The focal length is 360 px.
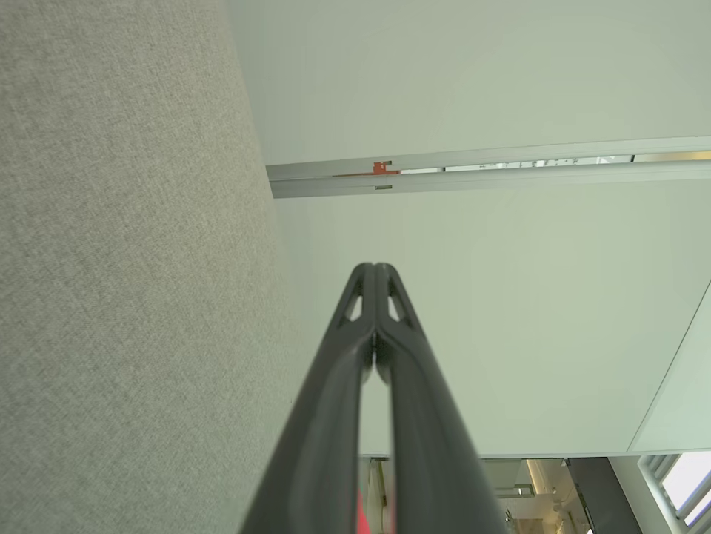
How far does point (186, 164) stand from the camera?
0.246 m

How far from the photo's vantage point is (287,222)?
79.0cm

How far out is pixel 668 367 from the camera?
2.982ft

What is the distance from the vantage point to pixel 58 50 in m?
0.156

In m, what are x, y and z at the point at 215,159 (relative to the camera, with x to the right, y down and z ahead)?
(-0.112, -0.087, 0.286)

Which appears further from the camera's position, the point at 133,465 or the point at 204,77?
the point at 204,77

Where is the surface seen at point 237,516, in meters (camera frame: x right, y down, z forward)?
(-0.098, 0.208, 0.302)

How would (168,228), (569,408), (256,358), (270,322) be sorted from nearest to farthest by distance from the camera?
1. (168,228)
2. (256,358)
3. (270,322)
4. (569,408)

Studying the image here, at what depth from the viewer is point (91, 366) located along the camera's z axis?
6.77 inches

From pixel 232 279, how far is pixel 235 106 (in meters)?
0.160

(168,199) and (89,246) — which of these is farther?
(168,199)

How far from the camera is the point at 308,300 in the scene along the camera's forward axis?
89.8cm

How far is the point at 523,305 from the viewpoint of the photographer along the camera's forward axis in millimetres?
851

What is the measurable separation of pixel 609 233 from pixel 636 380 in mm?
478

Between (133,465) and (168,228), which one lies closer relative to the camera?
(133,465)

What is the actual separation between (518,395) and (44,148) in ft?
3.707

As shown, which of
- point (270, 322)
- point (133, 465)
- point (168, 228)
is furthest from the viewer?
point (270, 322)

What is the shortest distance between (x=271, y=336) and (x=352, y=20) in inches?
20.91

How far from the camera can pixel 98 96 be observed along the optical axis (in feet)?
0.581

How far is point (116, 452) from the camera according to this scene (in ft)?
0.610

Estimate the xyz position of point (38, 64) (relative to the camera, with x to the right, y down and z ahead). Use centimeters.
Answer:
(-13.5, -8.6, 14.6)

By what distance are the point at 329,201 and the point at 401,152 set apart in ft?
0.591

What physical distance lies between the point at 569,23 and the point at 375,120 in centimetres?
35.1
